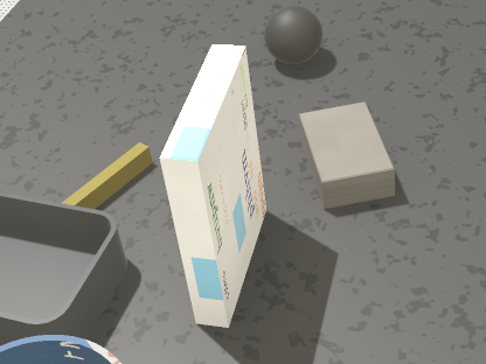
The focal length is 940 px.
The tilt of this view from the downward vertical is 48 degrees.
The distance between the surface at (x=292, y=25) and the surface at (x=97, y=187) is 18.4 centimetres.
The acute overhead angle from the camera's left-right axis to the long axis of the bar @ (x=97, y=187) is 50 degrees.
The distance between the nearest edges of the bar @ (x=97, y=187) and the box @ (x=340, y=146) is 10.0 centimetres.
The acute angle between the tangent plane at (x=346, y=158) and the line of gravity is 90 degrees.
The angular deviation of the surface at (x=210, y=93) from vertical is 90 degrees.
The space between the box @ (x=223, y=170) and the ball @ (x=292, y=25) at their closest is 14.0 centimetres.
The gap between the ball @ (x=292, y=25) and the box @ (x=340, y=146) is 7.3 centimetres.
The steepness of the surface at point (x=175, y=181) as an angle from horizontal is 90 degrees.
